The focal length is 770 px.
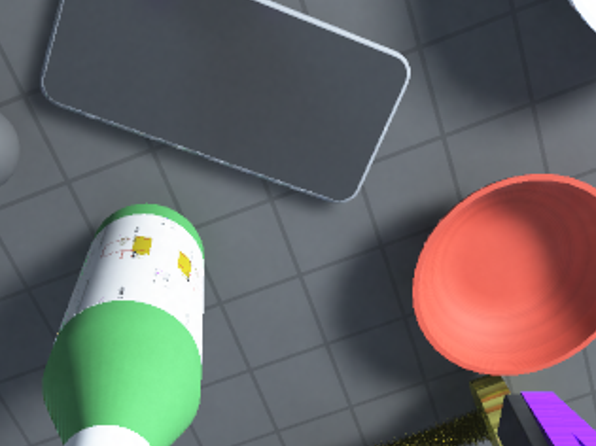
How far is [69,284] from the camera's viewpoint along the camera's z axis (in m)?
0.39

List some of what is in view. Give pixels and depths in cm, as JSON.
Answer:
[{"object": "bowl", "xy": [523, 274], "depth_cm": 40.7}, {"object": "bolt", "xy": [415, 445], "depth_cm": 41.1}, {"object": "phone", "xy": [218, 70], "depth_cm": 34.9}, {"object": "bottle", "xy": [125, 363], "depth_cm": 25.0}]

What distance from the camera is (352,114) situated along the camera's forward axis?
362 mm

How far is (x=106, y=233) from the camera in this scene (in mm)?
350

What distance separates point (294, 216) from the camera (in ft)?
1.27

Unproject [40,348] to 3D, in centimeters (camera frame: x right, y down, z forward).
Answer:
(-13.7, 6.7, 39.8)

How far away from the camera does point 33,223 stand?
37.4 cm

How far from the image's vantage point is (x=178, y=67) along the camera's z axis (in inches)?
13.65

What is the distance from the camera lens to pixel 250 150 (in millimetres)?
363

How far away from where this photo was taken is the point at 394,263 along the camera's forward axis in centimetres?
40.1

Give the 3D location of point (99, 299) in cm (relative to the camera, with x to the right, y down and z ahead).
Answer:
(-7.4, 2.8, 28.0)
